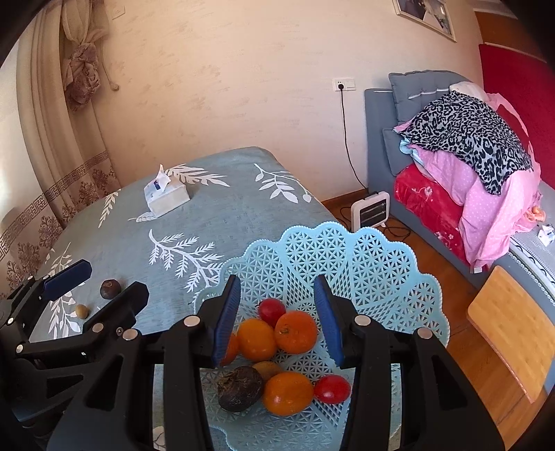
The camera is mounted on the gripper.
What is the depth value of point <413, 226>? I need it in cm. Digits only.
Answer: 120.4
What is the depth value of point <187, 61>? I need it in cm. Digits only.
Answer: 83.6
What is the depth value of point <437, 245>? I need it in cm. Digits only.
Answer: 102.5
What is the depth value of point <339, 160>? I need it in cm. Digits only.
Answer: 143.9
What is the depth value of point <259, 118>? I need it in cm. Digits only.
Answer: 114.3
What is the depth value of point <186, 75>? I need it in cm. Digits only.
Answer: 88.0
